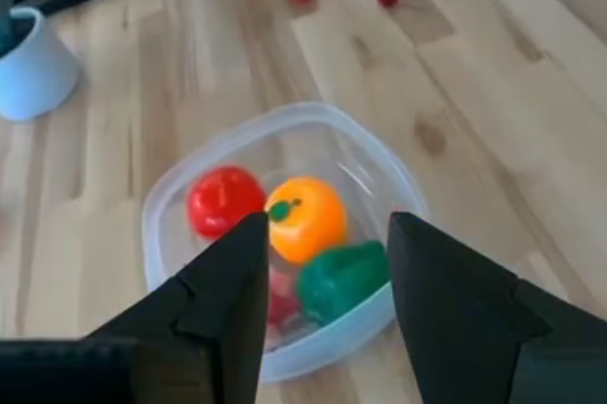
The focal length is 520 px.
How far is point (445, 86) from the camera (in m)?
0.412
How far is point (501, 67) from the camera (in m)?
0.408
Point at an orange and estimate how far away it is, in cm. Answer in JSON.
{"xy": [307, 210], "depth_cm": 30.8}
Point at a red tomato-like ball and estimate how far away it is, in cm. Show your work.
Position in the image: (226, 193)
Edge pixels: (189, 219), (254, 179)
Apparent span = sqrt((254 - 189)**2 + (219 - 179)**2) = 76 px
Real span ~ 5.1 cm
Depth = focal length * real span / apparent span = 520 * 5.1 / 76 = 34.9 cm
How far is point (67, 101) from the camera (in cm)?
54.0
